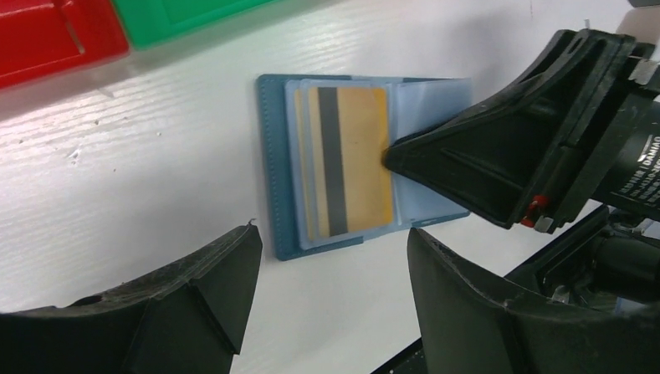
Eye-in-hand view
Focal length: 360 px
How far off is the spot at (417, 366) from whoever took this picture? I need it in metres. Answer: The z-distance from the camera to the spot at (417, 366) is 0.269 metres.
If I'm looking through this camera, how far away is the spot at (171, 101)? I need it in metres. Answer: The spot at (171, 101) sits 0.179 metres from the camera.
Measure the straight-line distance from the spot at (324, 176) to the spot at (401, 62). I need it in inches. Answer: The direct distance between the spot at (324, 176) and the spot at (401, 62) works out to 3.8 inches.
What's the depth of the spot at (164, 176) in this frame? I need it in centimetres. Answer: The spot at (164, 176) appears at a camera distance of 18.0 centimetres.
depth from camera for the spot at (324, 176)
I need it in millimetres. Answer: From where the picture was taken, the spot at (324, 176) is about 213 millimetres away.
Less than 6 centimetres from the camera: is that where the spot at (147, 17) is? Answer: No.
